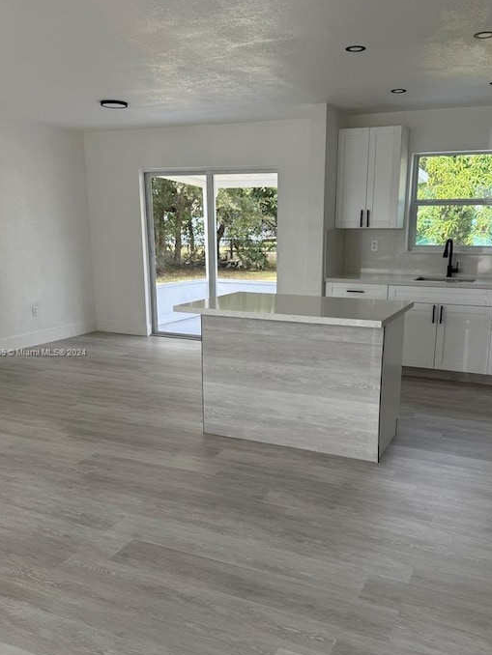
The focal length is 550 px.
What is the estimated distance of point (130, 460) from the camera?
3.38m

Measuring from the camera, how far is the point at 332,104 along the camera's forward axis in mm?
5231

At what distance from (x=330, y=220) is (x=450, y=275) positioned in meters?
1.32

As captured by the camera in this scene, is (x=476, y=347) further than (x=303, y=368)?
Yes

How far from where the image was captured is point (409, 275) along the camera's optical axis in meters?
5.63

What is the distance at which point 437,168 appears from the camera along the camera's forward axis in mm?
5472

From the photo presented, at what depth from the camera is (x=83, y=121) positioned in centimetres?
620

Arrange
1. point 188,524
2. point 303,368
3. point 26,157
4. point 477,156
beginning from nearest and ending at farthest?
point 188,524 < point 303,368 < point 477,156 < point 26,157

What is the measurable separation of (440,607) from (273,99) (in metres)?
4.33

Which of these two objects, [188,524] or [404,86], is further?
[404,86]

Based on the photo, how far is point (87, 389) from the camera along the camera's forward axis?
4.85 metres

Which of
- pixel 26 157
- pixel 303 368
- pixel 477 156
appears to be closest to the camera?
pixel 303 368

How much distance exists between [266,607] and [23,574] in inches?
40.8

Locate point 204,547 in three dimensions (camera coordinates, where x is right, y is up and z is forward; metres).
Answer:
(-0.19, -1.00, 2.44)

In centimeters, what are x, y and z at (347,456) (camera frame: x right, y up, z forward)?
(64, -81, 335)

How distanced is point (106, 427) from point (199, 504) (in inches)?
54.0

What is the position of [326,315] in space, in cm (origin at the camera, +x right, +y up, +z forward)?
(48, 7, 322)

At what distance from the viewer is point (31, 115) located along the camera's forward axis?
231 inches

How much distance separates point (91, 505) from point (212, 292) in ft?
13.6

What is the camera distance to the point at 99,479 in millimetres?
3127

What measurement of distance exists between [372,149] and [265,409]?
3.07 meters

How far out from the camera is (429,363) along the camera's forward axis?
5.09 m

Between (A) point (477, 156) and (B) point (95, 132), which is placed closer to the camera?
(A) point (477, 156)
